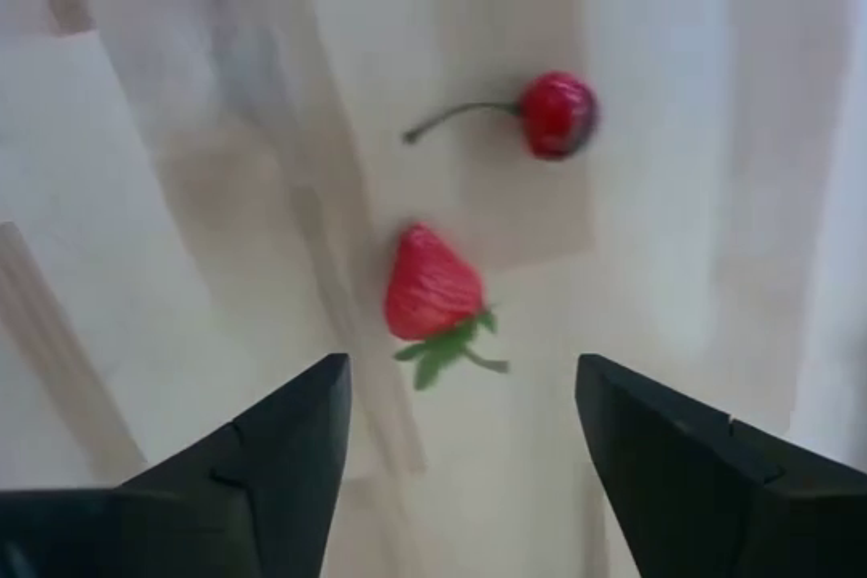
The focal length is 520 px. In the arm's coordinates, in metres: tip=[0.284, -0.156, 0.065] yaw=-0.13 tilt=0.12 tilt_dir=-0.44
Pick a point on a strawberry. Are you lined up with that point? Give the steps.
Strawberry: at (434, 284)
Where the gripper would land: (437, 264)
Gap right in the image ≈ -0.001 m
Gap up in the image ≈ -0.007 m
Image right, in the arm's axes = (cos(yaw), sin(yaw)) = (cos(-0.13), sin(-0.13)) = (0.992, -0.130)
Image up, in the arm's axes = (-sin(yaw), cos(yaw)) = (0.130, 0.992)
Move = gap right * image right + gap up * image up = -0.001 * (0.992, -0.130) + (-0.007) * (0.130, 0.992) = (-0.002, -0.007) m
Goal = tip + move = (0.284, -0.156) + (-0.002, -0.007) = (0.282, -0.163) m
Distance to move = sqrt((-0.002)^2 + (-0.007)^2) = 0.007 m
Lined up (within 0.02 m)? 0.007 < 0.02, so yes
